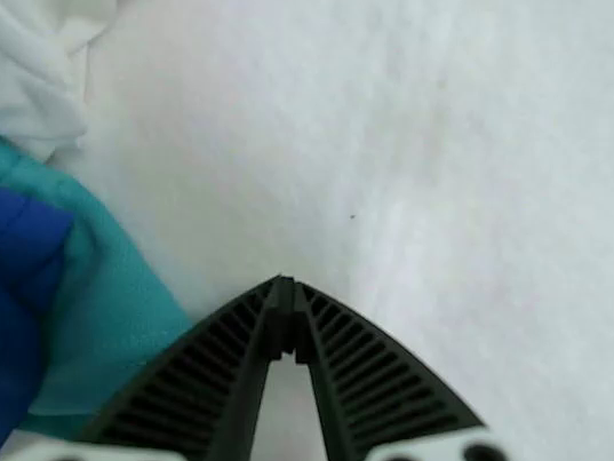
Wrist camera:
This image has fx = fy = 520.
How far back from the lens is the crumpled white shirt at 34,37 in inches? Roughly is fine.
4
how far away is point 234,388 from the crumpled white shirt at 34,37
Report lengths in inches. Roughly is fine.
3
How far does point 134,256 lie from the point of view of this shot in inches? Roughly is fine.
6
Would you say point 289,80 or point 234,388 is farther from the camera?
point 289,80
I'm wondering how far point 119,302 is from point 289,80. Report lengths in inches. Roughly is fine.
3
